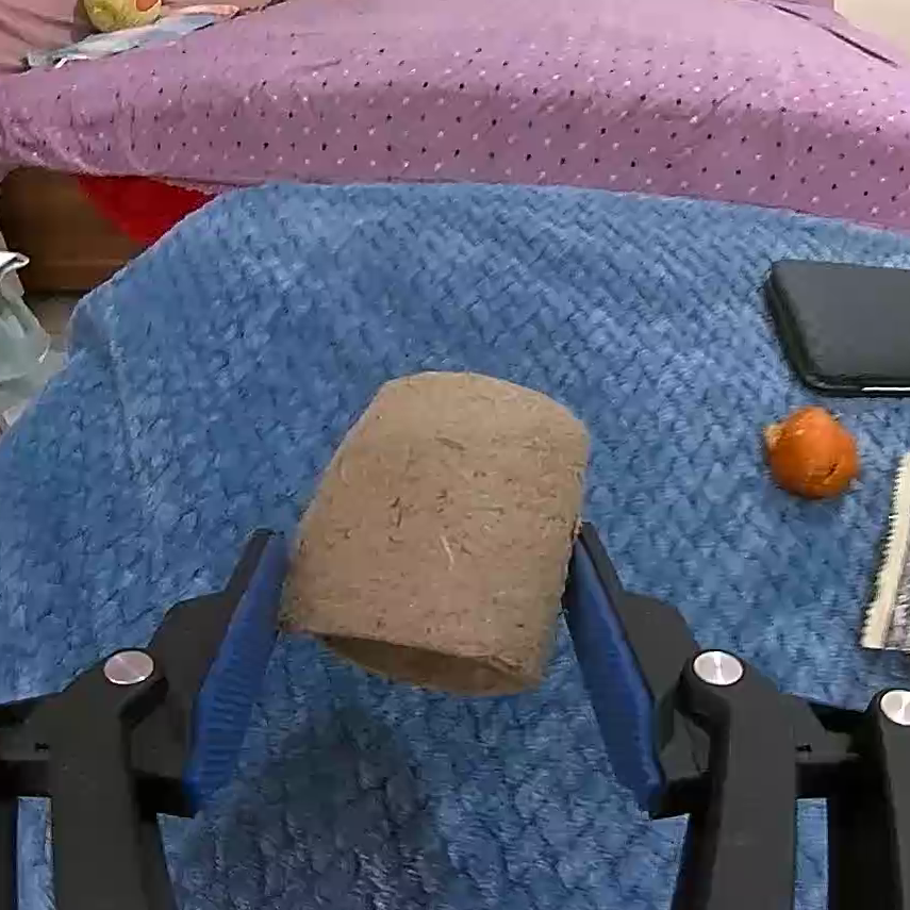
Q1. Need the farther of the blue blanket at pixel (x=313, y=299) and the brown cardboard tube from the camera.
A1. the blue blanket

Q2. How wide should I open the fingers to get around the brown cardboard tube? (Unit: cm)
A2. 4.8 centimeters

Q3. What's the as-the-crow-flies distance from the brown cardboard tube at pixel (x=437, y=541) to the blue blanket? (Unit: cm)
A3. 22.0 centimeters

